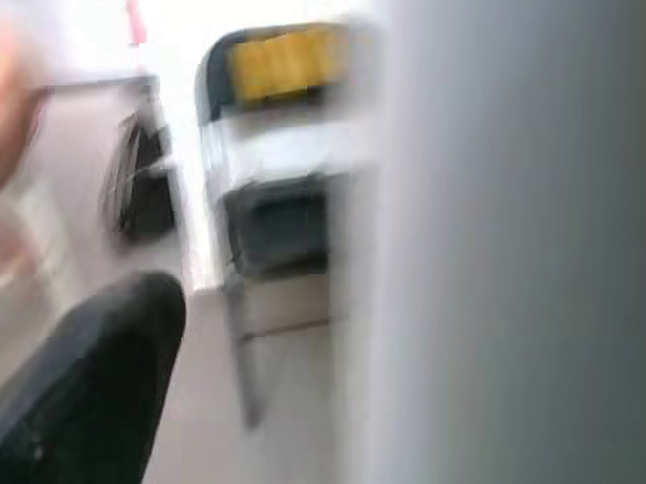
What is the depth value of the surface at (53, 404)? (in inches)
The depth is 2.4 inches.
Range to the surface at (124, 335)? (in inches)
Approximately 2.9 inches.
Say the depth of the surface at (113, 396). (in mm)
It's 70 millimeters away.
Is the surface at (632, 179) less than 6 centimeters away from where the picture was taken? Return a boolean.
False
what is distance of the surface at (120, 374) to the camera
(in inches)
About 2.8 inches from the camera.
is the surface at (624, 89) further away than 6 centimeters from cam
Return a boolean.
True
